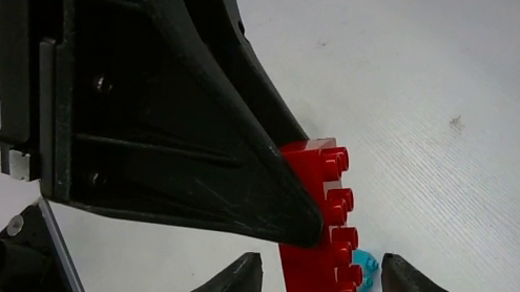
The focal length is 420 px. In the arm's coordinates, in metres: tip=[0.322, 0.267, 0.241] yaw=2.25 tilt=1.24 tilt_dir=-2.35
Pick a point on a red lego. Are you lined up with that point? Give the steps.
Red lego: at (321, 279)
Spot straight below the gripper: (320, 262)
Gap right in the picture ≈ 0.001 m
Gap up in the picture ≈ -0.007 m
Picture right, in the arm's axes = (cos(yaw), sin(yaw)) = (cos(2.25), sin(2.25)) = (-0.628, 0.778)
Picture up, in the arm's axes = (-sin(yaw), cos(yaw)) = (-0.778, -0.628)
Move = gap right × picture right + gap up × picture up = 0.001 × (-0.628, 0.778) + (-0.007) × (-0.778, -0.628) = (0.005, 0.005) m
Goal = tip + move = (0.322, 0.267) + (0.005, 0.005) = (0.327, 0.272) m
Length of the move = √(0.005² + 0.005²) = 0.007 m
Lined up (within 0.02 m)? 0.007 < 0.02, so yes
